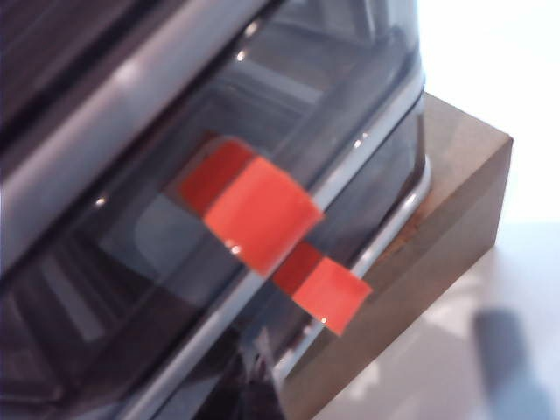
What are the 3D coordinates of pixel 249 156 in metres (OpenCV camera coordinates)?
(-0.006, -0.009, 0.067)

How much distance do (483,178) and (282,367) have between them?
100 mm

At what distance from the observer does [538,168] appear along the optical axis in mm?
228

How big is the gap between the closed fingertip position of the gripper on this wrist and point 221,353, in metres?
0.008

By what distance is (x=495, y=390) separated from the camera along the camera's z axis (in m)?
0.184

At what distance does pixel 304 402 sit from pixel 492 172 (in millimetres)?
126

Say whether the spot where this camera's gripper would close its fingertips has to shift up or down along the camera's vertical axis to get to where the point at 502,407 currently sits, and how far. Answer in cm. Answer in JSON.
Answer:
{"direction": "down", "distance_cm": 5.1}

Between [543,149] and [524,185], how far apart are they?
2.7 centimetres

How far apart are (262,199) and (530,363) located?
181 mm

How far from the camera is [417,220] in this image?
0.141 metres

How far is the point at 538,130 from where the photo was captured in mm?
239

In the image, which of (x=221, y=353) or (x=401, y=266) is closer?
(x=221, y=353)

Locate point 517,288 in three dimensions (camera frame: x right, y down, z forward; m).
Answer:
(0.116, 0.039, 0.202)

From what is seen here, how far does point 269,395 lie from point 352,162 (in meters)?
0.054

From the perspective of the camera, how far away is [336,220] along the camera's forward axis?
11.2cm

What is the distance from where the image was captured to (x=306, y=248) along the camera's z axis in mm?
108

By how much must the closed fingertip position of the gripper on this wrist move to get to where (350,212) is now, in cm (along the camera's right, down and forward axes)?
(2.7, -3.8, 1.9)

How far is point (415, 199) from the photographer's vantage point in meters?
0.136

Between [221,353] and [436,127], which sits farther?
[436,127]

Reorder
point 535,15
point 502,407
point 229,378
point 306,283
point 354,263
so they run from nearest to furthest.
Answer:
point 229,378 < point 306,283 < point 354,263 < point 502,407 < point 535,15

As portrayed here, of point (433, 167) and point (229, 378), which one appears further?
point (433, 167)

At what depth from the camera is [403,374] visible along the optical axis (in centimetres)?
20.1

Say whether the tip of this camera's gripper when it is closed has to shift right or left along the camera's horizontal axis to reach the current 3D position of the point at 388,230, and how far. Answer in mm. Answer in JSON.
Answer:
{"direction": "right", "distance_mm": 43}

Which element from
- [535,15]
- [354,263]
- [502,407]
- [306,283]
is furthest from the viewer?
[535,15]

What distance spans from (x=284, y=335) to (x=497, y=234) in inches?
6.03

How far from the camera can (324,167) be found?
0.295ft

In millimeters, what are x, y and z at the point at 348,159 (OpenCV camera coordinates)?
(14, -12, 92)
